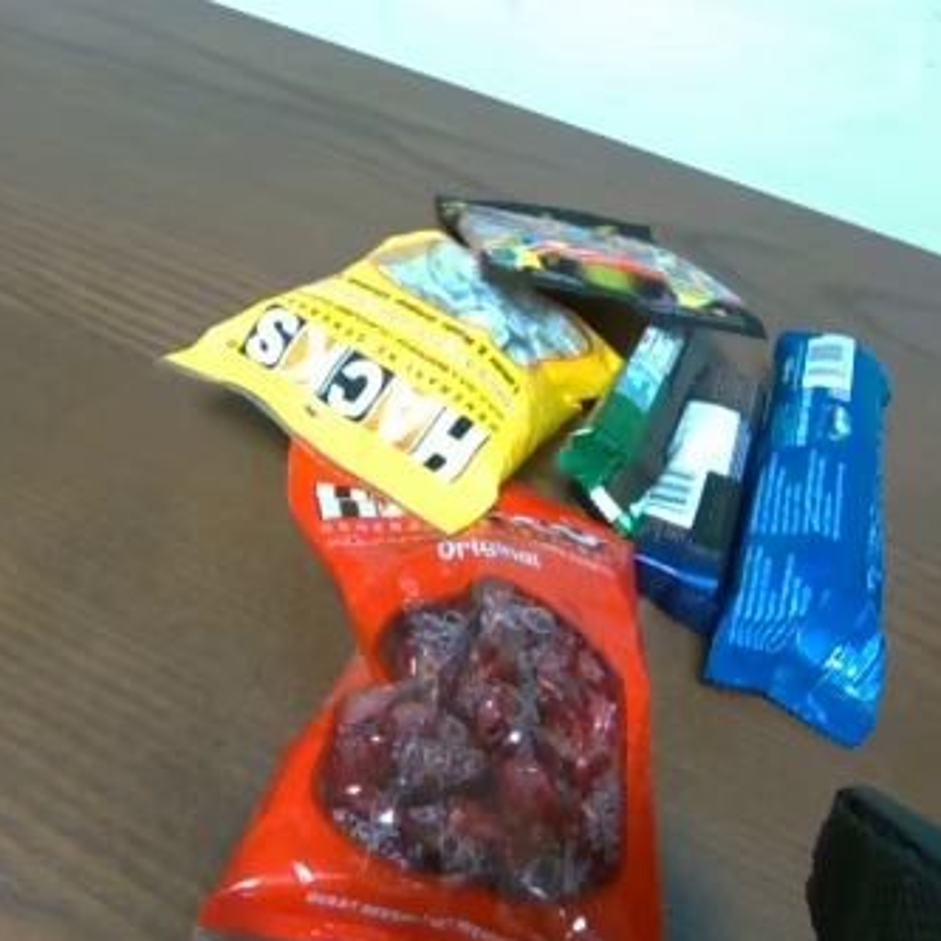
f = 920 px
Scanning the camera image from right to left, does the blue-edged packet at (795, 645) show up earlier than the gripper?
yes

Which side border of the image, left or right, has less space between it and the blue-edged packet at (795, 645)?
right

